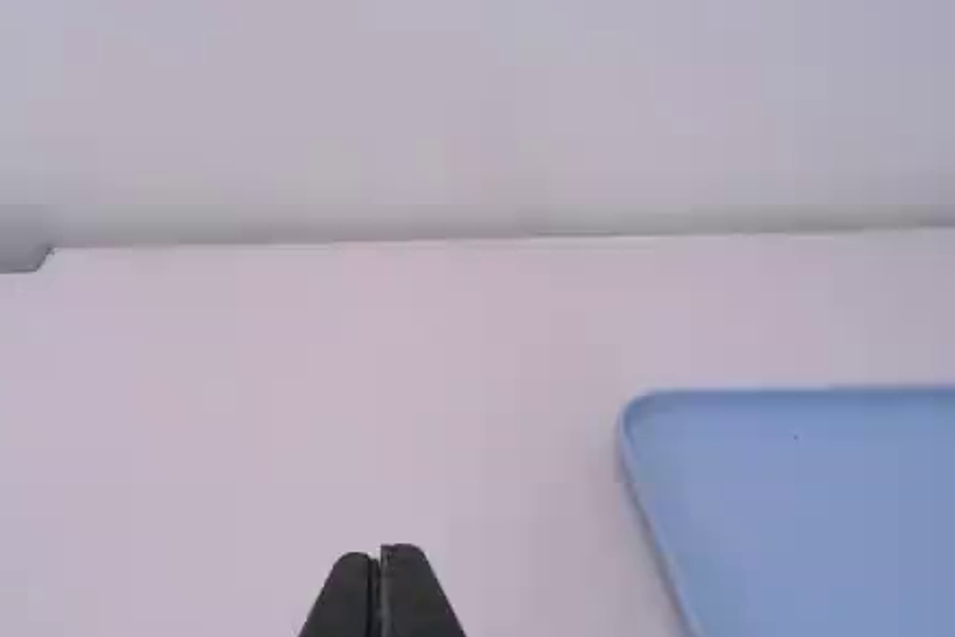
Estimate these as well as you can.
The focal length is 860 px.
For the next grasp on the blue tray at pixel (875, 579), shift left or shift right?
Answer:
right
Along the tool's pointing axis, how far past the tip is the blue tray at pixel (875, 579)?
Answer:
0.176 m
